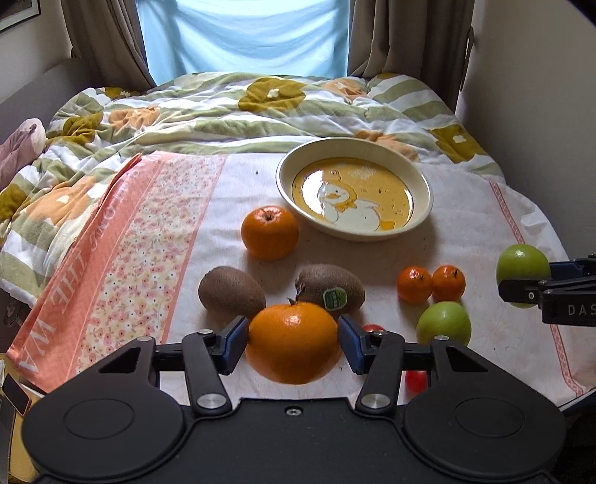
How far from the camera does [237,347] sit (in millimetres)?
118

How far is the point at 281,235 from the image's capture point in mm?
273

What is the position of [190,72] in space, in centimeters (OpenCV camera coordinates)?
(-60.9, -109.5, 127.8)

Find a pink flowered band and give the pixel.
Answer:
(123, 245)

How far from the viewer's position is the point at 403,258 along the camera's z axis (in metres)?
0.30

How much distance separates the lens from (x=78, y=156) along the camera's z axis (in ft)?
2.48

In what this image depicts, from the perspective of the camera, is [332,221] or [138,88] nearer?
[332,221]

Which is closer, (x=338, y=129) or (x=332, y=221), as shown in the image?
(x=332, y=221)

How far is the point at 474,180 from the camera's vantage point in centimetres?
39.5

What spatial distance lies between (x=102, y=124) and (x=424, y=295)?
1211 mm

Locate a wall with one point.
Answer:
(539, 93)

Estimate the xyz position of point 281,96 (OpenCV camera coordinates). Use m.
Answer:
(-0.045, -0.588, 0.890)

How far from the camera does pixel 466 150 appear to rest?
73.8 centimetres

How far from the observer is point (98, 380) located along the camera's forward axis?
0.06 metres

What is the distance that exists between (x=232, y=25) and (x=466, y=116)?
1.33 m

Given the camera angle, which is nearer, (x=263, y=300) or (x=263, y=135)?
(x=263, y=300)

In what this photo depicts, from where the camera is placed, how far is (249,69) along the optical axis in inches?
50.56

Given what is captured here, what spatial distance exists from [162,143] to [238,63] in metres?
0.85

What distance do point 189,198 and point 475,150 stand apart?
86.9 centimetres
